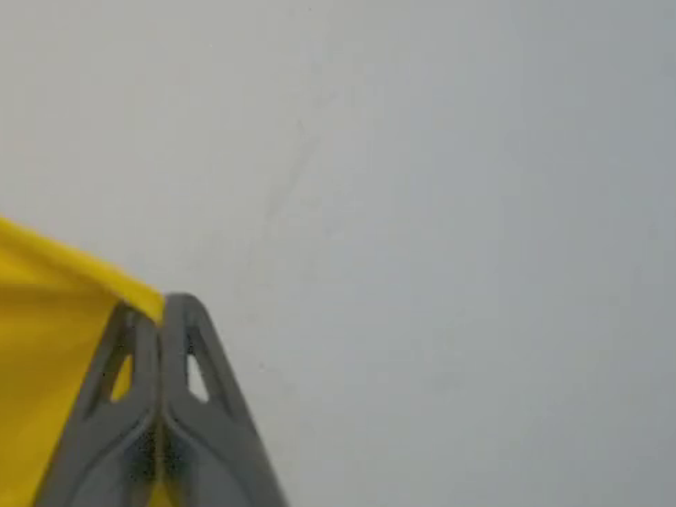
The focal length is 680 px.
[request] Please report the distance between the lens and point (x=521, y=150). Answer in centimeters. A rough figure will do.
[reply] Depth: 36 cm.
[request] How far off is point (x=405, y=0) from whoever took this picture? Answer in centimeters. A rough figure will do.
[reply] Roughly 33 cm.
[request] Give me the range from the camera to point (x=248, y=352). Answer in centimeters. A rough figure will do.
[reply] It's roughly 35 cm from the lens.
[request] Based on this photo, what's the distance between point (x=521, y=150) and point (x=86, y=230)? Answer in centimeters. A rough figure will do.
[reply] 22 cm
